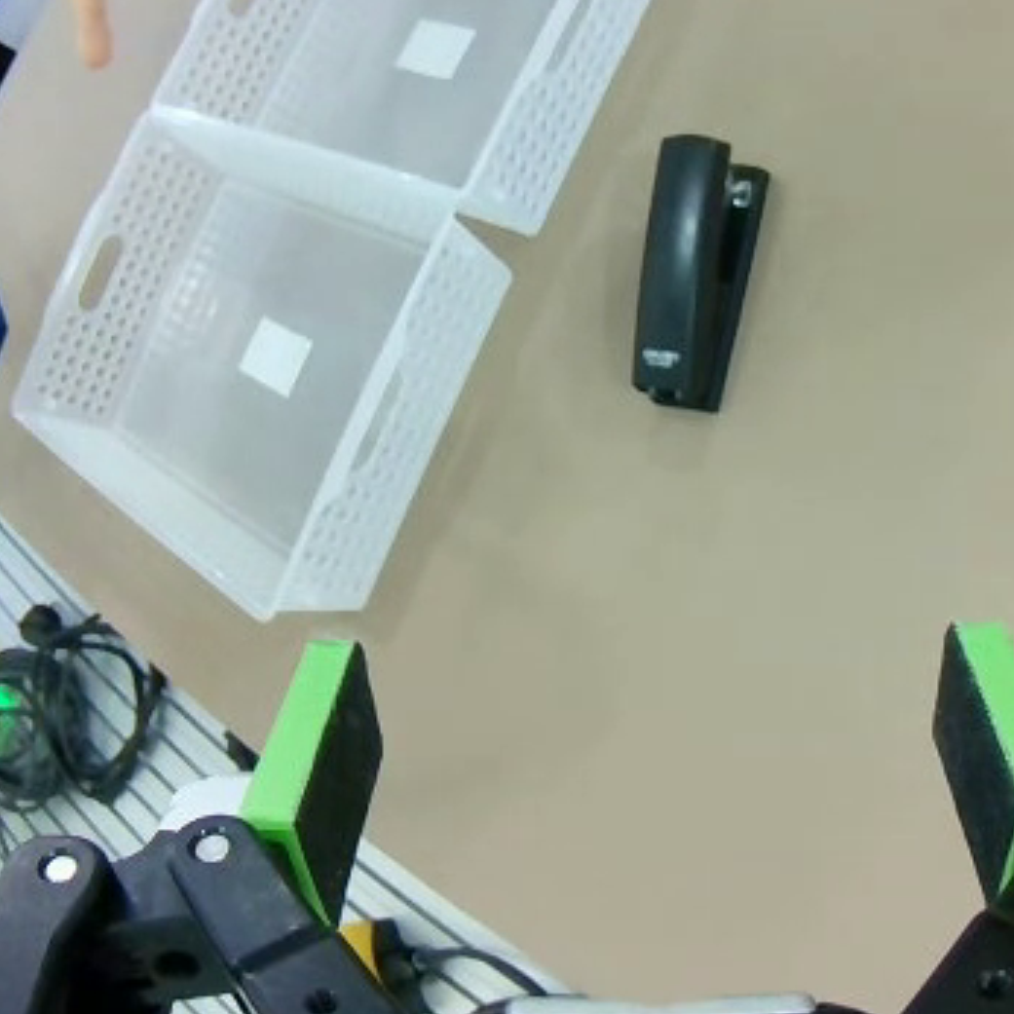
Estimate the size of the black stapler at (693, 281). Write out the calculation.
Physical size: about 11.4 cm
Opposite edges: (671, 403), (719, 141)
Apparent size = sqrt((719 - 671)^2 + (403 - 141)^2) = 266 px
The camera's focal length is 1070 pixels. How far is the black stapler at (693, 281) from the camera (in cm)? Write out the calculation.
Distance from the camera = focal length * physical size / apparent size = 1070 * 11.4 / 266 = 45.9 cm
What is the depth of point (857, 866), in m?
0.388
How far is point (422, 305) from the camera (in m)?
0.483
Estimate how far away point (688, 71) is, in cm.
53.7
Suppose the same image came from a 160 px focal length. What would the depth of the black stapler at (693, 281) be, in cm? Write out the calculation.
Distance from the camera = focal length * physical size / apparent size = 160 * 11.4 / 266 = 6.9 cm
